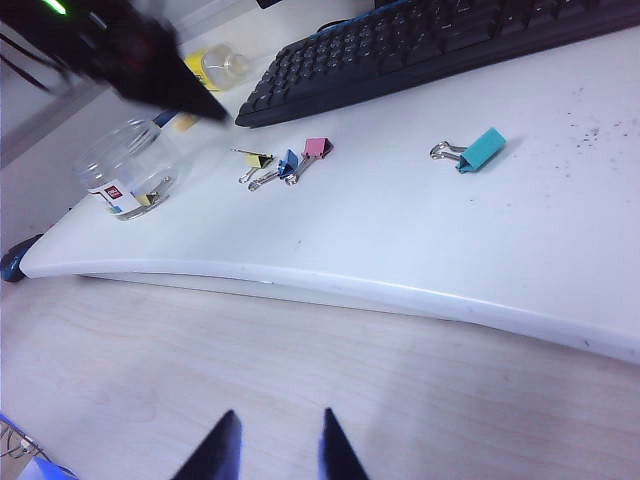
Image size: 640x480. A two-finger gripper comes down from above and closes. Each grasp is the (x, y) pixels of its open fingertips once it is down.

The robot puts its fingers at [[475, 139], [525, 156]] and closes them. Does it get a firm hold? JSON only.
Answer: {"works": true}

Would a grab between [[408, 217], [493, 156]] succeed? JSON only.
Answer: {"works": false, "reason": "finger_hits_object"}

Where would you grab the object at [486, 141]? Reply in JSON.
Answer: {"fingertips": [[447, 180], [523, 138]]}

